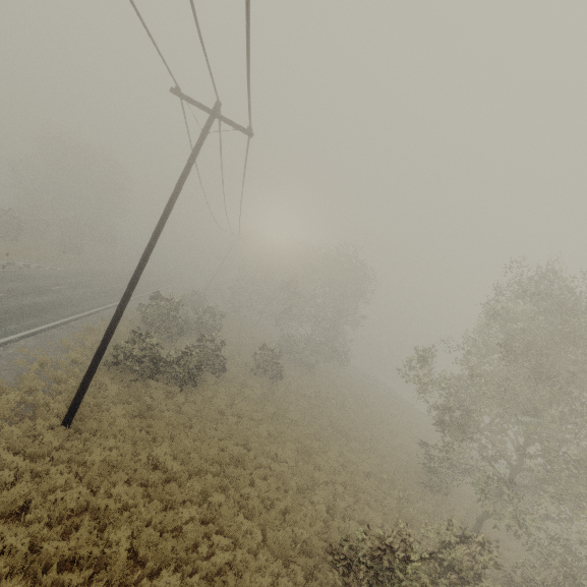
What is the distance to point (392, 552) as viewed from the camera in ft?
26.2

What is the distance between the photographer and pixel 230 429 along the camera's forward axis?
1583 centimetres

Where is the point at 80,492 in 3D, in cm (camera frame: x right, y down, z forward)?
(-579, 545, 851)

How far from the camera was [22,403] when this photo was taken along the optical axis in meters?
11.2

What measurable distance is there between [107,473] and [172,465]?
2.16 metres

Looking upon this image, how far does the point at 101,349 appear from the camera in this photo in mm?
10871

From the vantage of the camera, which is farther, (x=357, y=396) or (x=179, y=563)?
(x=357, y=396)

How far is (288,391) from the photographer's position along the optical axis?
2709cm

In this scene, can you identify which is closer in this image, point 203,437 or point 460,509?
point 203,437

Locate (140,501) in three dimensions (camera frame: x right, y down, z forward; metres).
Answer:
(-4.49, 6.13, 9.25)

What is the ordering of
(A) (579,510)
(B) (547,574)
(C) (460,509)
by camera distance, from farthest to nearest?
(C) (460,509) → (B) (547,574) → (A) (579,510)

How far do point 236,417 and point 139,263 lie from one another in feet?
32.9

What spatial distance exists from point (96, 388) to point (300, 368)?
78.1ft

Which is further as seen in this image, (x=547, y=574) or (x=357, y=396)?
(x=357, y=396)

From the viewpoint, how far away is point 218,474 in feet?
41.1

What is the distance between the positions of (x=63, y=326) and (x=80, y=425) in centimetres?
1037

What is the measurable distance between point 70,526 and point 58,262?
34195mm

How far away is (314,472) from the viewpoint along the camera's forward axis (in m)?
15.5

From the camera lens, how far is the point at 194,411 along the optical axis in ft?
50.3

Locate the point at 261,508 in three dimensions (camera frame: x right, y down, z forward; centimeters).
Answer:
(-110, 750, 1109)

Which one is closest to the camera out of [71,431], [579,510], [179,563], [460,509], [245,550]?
[179,563]
